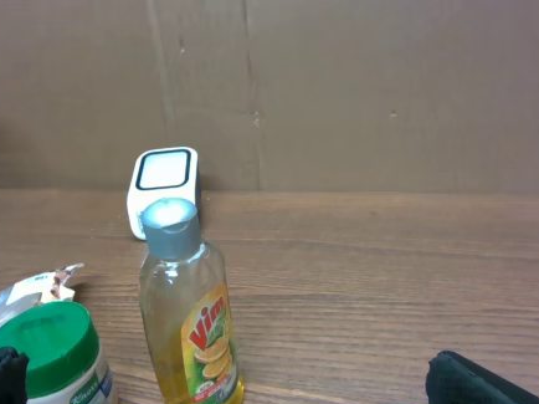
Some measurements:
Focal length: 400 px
Operator: To slide the bottle at pixel (x=185, y=311) away from the jar, which way should I push it, left or right, from the camera's view?
[1] right
[2] left
Robot: [1]
Operator: To carry the bottle at pixel (x=185, y=311) over to the jar, should the arm head toward the left side of the frame?
[1] no
[2] yes
Robot: [2]
